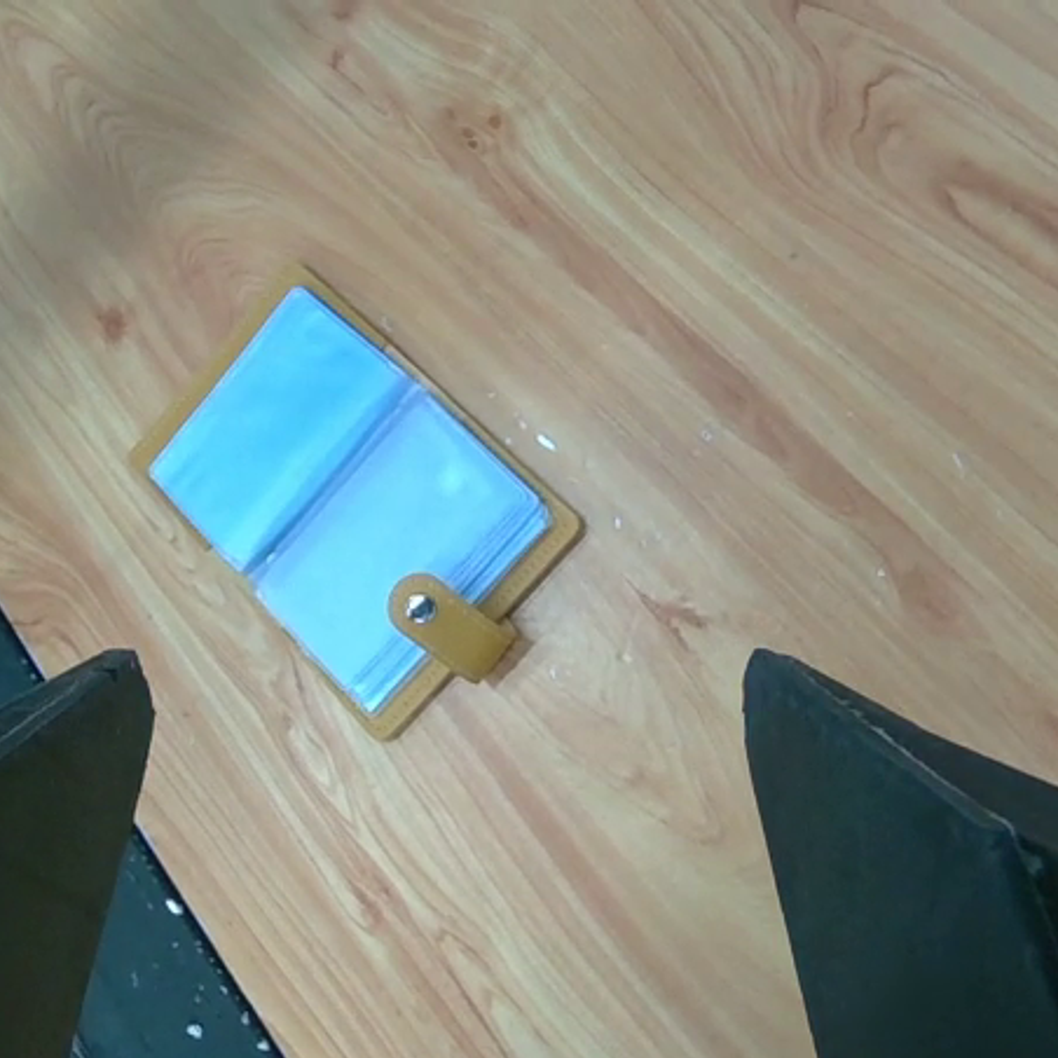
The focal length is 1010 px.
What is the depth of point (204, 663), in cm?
38.2
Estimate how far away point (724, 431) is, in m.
0.33
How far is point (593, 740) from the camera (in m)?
0.33
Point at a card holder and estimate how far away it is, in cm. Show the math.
Pixel: (375, 513)
Endpoints: (267, 607), (453, 404)
Size in the image = sqrt((453 - 267)**2 + (607 - 404)**2) = 275 px
Real size ~ 9.9 cm
Depth = focal length * real size / size in the image = 1010 * 9.9 / 275 = 36.4 cm
